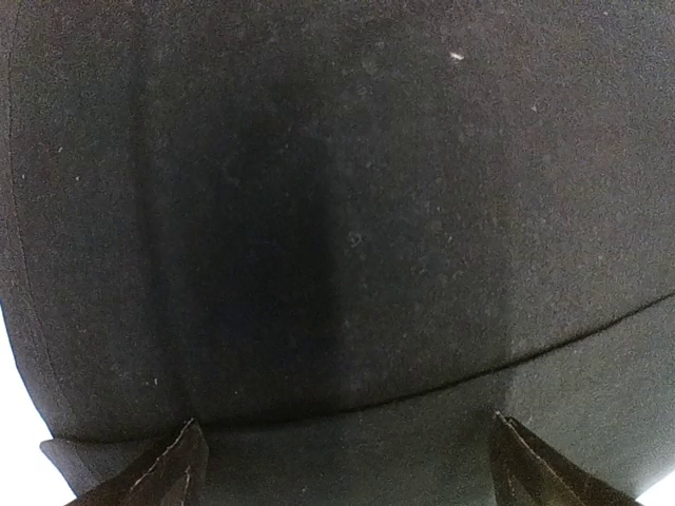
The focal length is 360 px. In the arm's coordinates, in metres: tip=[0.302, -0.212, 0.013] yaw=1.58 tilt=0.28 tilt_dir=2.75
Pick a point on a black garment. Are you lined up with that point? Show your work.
Black garment: pixel (301, 226)
Where the gripper would land: (346, 437)
Offset right in the picture ~ -0.009 m
Offset up in the picture ~ 0.062 m
Picture right, in the arm's axes = (cos(yaw), sin(yaw)) = (cos(1.58), sin(1.58)) = (-0.009, 1.000)
Picture up, in the arm's axes = (-sin(yaw), cos(yaw)) = (-1.000, -0.009)
Move = offset right * picture right + offset up * picture up = -0.009 * (-0.009, 1.000) + 0.062 * (-1.000, -0.009) = (-0.062, -0.010) m
New position = tip + move = (0.302, -0.212) + (-0.062, -0.010) = (0.240, -0.222) m
Distance to move = sqrt((-0.062)**2 + (-0.010)**2) = 0.063 m
Lined up (within 0.02 m)? 0.063 >= 0.02, so no
